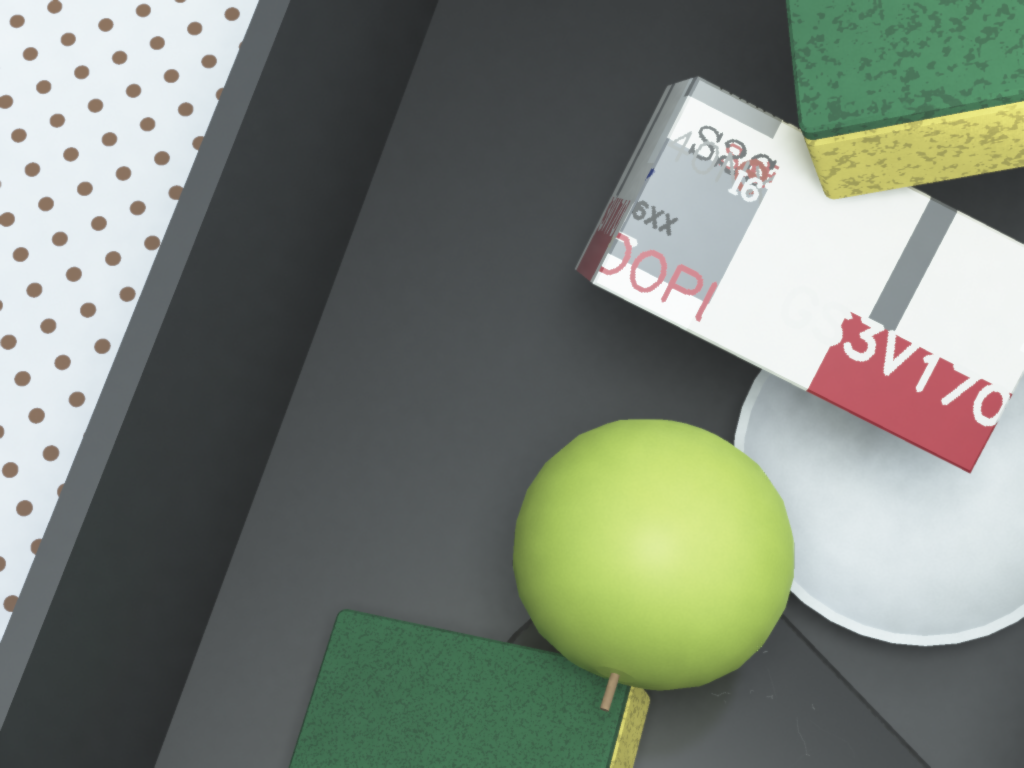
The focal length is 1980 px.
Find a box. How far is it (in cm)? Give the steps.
Pixel: (815, 273)
Edge pixels: (772, 373), (863, 194)
Size in pixels = √((863 − 772)² + (373 − 194)²) = 201 px
Physical size ≈ 5.5 cm
Distance = focal length × physical size ÷ size in pixels = 1980 × 5.5 ÷ 201 = 54.2 cm
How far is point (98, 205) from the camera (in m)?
0.673
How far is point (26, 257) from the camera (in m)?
0.668
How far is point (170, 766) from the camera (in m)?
0.610
